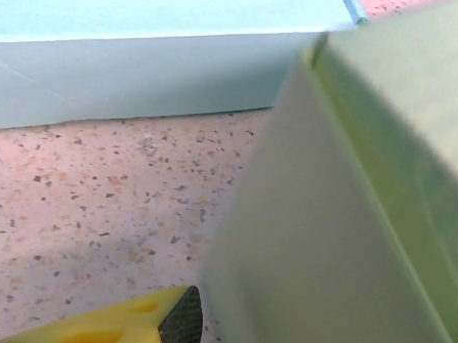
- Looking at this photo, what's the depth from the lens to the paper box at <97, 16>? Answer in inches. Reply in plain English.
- The distance from the camera to the paper box at <97, 16> is 5.3 in.
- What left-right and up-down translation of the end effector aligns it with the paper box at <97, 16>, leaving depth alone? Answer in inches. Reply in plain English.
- Aligning the claw with the paper box at <97, 16> in the gripper's frame takes 2.7 in to the left and 2.2 in up.
